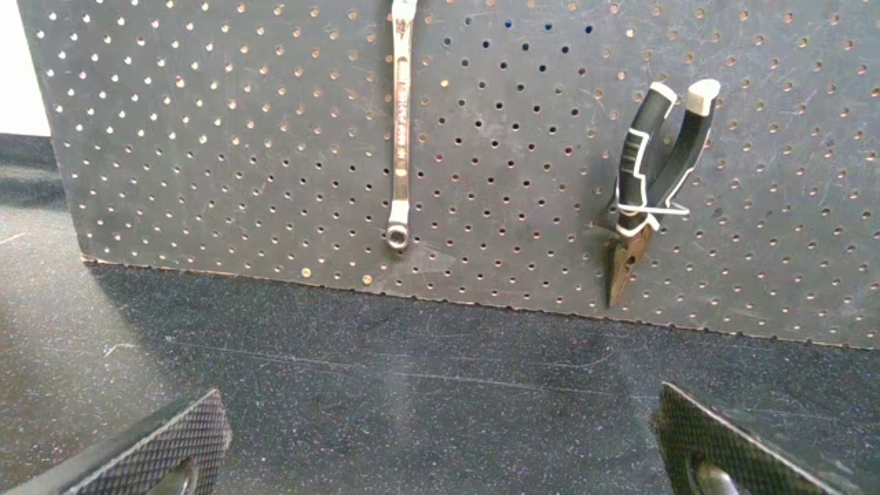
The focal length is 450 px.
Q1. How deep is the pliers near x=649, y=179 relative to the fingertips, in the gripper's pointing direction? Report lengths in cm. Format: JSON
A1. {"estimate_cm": 22.6}

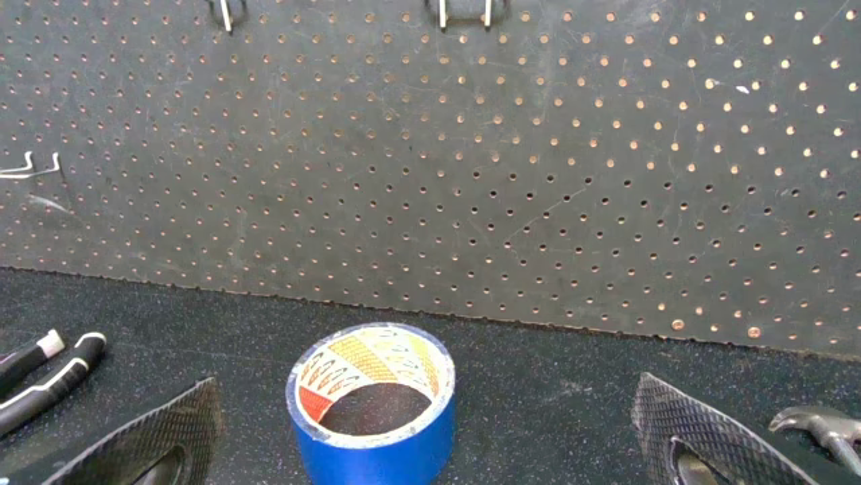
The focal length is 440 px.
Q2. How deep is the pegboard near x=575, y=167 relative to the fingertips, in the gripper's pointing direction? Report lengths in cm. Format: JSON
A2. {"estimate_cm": 21.5}

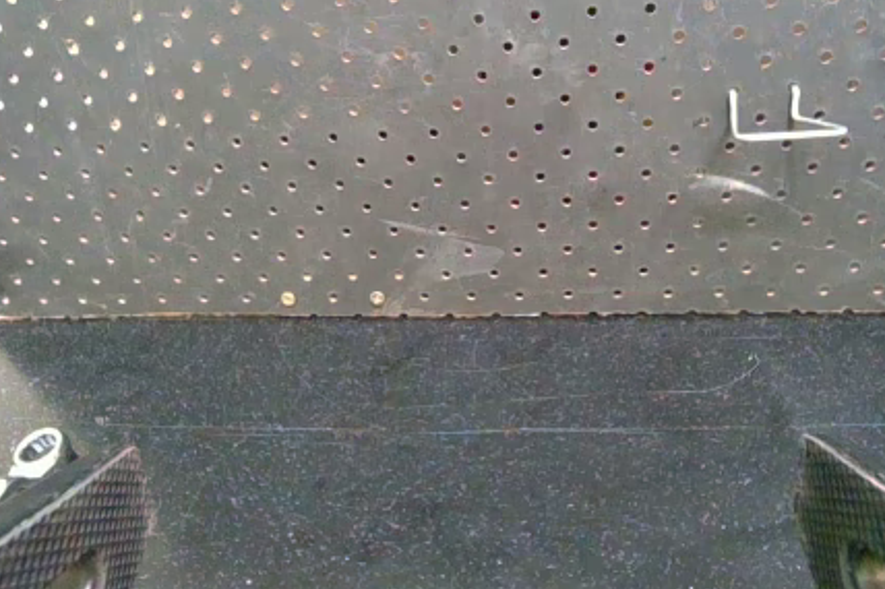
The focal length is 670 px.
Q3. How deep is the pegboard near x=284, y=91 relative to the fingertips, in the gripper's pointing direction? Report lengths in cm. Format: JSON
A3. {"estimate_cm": 25.6}

